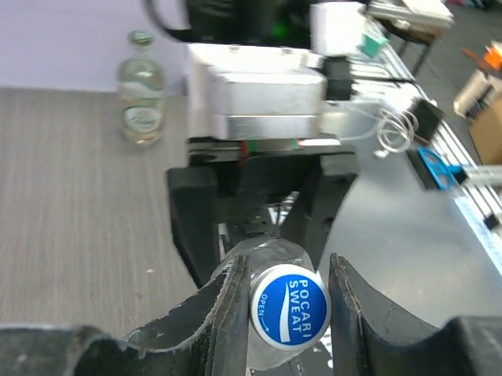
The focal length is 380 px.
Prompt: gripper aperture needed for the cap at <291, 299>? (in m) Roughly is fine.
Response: 0.02

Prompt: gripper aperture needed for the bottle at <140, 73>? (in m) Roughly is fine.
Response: 0.06

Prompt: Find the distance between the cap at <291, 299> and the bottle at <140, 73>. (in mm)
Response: 491

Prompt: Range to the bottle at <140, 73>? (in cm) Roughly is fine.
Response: 50

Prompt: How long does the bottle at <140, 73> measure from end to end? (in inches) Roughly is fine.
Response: 6

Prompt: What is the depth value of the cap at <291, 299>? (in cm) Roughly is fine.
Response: 11

